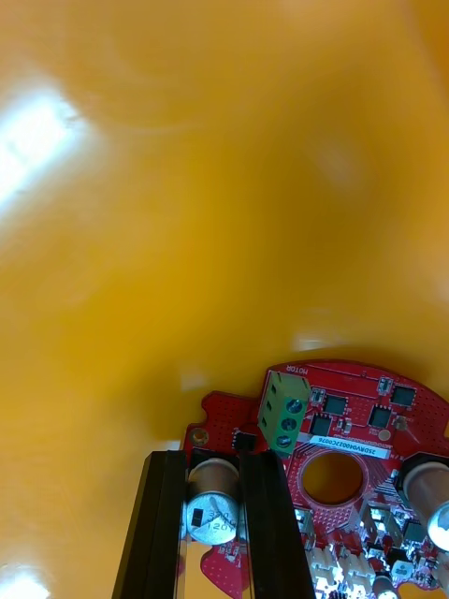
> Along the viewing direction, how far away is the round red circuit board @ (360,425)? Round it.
12 cm
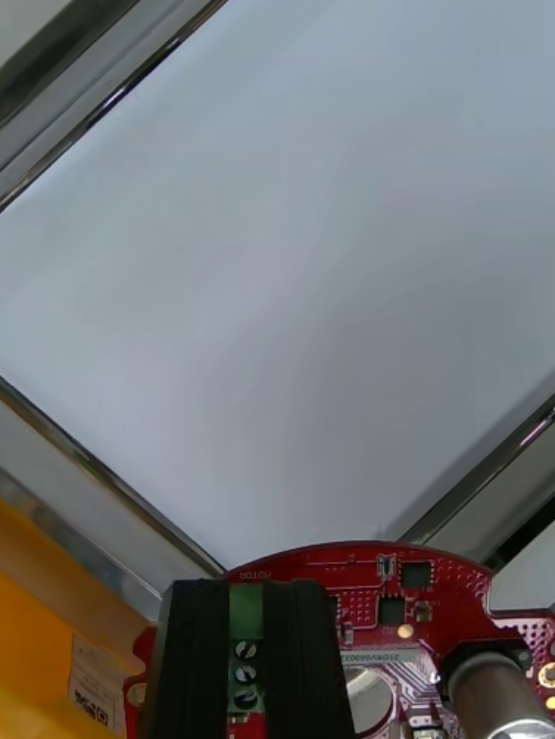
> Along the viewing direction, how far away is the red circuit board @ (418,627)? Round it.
13 cm
